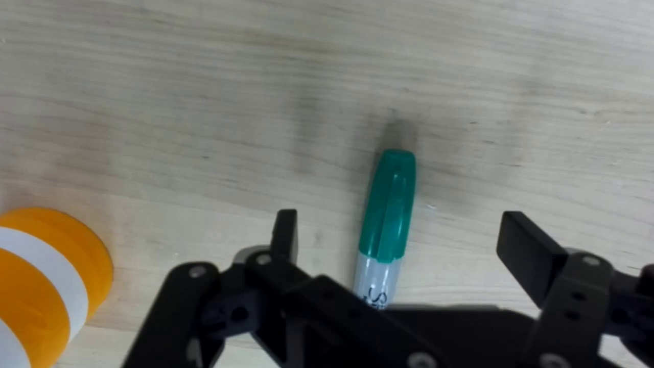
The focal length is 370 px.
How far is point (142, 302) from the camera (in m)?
0.206
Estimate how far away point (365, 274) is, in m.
0.180
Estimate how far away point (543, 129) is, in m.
0.169
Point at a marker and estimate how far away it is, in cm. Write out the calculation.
Pixel: (388, 214)
Opposite edges: (361, 223), (408, 232)
Size in the image = sqrt((408 - 361)^2 + (232 - 223)^2) = 48 px
Actual size: about 2.1 cm
Depth = focal length * actual size / size in the image = 370 * 2.1 / 48 = 16.2 cm
